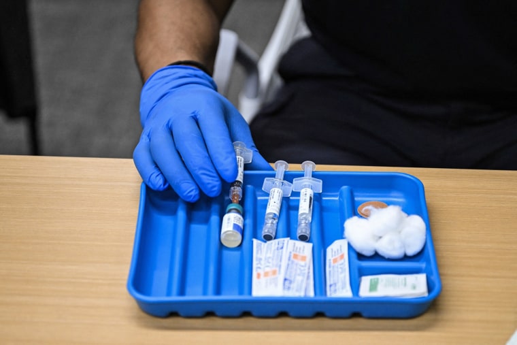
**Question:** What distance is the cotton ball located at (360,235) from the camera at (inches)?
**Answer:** ~28.6 inches.

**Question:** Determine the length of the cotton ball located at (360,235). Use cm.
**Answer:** ~3.6 centimetres.

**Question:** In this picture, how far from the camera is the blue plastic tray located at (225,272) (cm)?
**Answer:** ~72.8 centimetres.

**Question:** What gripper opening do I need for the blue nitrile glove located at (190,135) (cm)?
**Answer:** ~11.0 centimetres.

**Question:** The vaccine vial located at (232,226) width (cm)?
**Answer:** ~1.9 centimetres.

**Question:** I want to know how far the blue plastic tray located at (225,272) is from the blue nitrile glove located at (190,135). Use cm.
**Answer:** ~15.1 centimetres.

